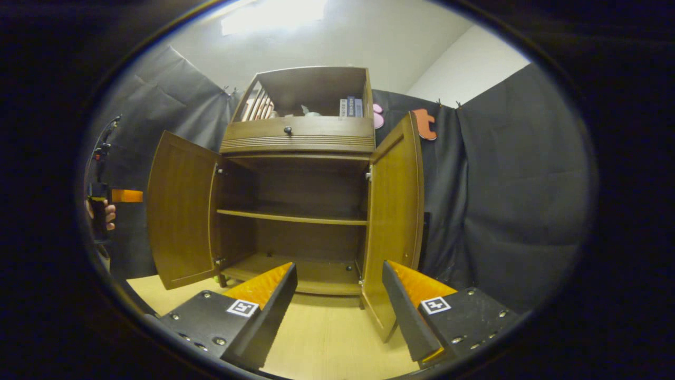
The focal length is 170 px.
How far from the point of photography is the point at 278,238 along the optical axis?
2.244ft

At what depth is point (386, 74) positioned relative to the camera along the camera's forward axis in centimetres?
158.4

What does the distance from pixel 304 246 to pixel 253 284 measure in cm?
61.7

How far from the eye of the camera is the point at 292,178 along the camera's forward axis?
72.2 centimetres

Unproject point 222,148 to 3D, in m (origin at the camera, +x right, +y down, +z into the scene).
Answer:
(-0.404, -0.181, 0.466)

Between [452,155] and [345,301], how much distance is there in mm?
1053

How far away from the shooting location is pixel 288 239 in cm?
68.4

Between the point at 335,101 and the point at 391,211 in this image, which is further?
the point at 335,101

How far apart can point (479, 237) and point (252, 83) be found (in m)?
1.502

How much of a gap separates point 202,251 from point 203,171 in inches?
10.70

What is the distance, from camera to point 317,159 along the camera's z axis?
498 mm

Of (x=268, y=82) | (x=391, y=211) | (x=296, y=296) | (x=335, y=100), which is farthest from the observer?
(x=335, y=100)

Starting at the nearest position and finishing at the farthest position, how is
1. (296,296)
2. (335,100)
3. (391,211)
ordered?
1. (391,211)
2. (296,296)
3. (335,100)

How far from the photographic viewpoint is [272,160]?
517mm

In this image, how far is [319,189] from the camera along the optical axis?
719 mm

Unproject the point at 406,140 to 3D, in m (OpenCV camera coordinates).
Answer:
(0.105, -0.094, 0.233)

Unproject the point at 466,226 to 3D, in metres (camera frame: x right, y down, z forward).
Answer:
(0.769, 0.219, 0.783)

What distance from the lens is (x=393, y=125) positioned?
3.035ft

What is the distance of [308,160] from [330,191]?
0.237m

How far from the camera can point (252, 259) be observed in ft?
1.948

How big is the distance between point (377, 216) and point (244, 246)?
566mm

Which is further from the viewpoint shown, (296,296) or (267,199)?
(267,199)

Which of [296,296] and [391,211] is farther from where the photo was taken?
[296,296]
